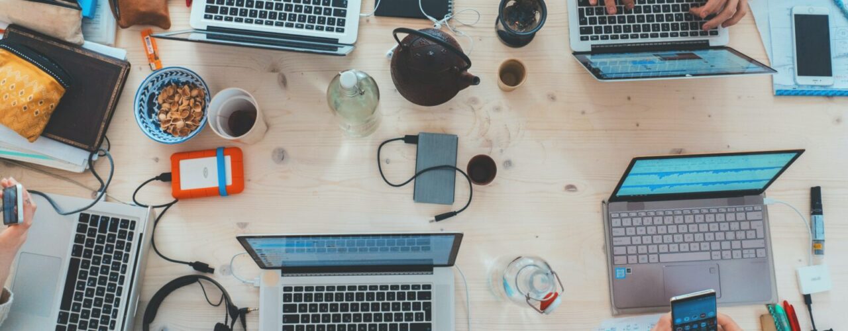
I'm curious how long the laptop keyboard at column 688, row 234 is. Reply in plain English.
A ruler laid along the laptop keyboard at column 688, row 234 would read about 10.7 in.
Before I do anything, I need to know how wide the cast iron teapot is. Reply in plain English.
The cast iron teapot is roughly 5.6 in across.
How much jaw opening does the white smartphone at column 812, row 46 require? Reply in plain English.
The span of the white smartphone at column 812, row 46 from edge to edge is 2.7 in.
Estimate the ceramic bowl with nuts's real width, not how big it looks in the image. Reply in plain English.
In reality, the ceramic bowl with nuts is 5.4 in wide.
